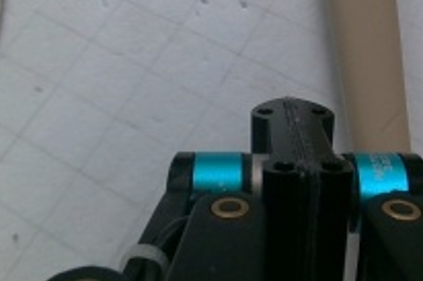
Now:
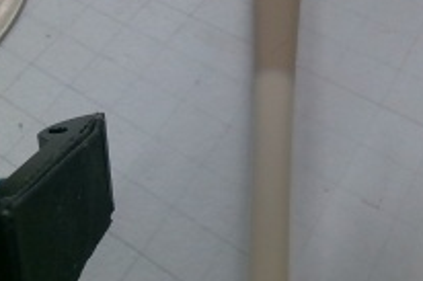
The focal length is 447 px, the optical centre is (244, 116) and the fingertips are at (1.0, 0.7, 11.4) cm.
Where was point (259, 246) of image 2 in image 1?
out of view
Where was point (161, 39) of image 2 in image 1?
[203, 93]
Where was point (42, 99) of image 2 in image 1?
[41, 193]
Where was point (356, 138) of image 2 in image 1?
out of view
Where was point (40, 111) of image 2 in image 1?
[41, 213]
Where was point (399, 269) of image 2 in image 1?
out of view
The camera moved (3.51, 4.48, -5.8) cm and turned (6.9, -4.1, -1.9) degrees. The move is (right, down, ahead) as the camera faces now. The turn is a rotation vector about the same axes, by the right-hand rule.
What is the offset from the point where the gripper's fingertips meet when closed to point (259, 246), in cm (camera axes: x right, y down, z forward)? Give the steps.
In image 1: out of view, so can't triangulate
Estimated depth ≈ 15.7 cm
Right of the camera = (x - centre x) · depth / focal length = (259 - 244) · 15.7 / 447 = 0.5 cm
Down from the camera = (y - centre y) · depth / focal length = (246 - 116) · 15.7 / 447 = 4.6 cm
Offset = (right, down, depth) - fingertips = (0.5, 4.6, 15.7) - (1.0, 0.7, 11.4) = (-0.5, 3.9, 4.3) cm
If I closed now, would that point be between the fingertips? no
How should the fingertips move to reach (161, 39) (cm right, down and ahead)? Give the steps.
In image 1: (203, 93)
Lens distortion: small
Without the rotation = (203, 93) rotated by (-6.9, 4.1, 1.9) degrees = (235, 146)
Shift in y = 146 - 39 = 107 px
Pixels from centre = 146 - 116 = 30 px
Depth = (focal length · move down - pixels from centre · move ahead) / shift = (447 · 4.48 - 30 · (-5.8)) / 107 = (2002.56 - (-174)) / 107 = 2176.56 / 107 = 20.3 cm
Right of the camera = (x - centre x) · depth / focal length = (161 - 244) · 20.3 / 447 = -3.8 cm
Down from the camera = (y - centre y) · depth / focal length = (39 - 116) · 20.3 / 447 = -3.5 cm
Offset = (right, down, depth) - fingertips = (-3.8, -3.5, 20.3) - (1.0, 0.7, 11.4) = (-4.8, -4.2, 8.9) cm
If I closed now, would that point be between the fingertips? no
